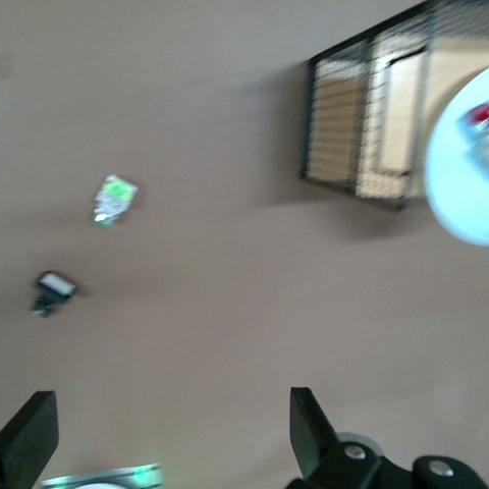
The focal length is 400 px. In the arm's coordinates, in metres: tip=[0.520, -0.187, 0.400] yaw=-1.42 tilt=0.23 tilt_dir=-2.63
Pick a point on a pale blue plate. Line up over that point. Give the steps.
Pale blue plate: at (479, 208)
Spot straight below the gripper: (168, 207)
Offset right in the image ~ 0.329 m
Offset up in the image ~ 0.018 m
Image right, in the arm's axes = (cos(yaw), sin(yaw)) = (cos(-1.42), sin(-1.42)) = (0.150, -0.989)
Image up, in the arm's axes = (-sin(yaw), cos(yaw)) = (0.989, 0.150)
Move = offset right * image right + offset up * image up = 0.329 * (0.150, -0.989) + 0.018 * (0.989, 0.150) = (0.067, -0.323) m
New position = tip + move = (0.520, -0.187) + (0.067, -0.323) = (0.587, -0.510) m
Length of the move = sqrt(0.067**2 + (-0.323)**2) = 0.330 m
Lined up before moving (within 0.02 m)? 0.330 >= 0.02, so no
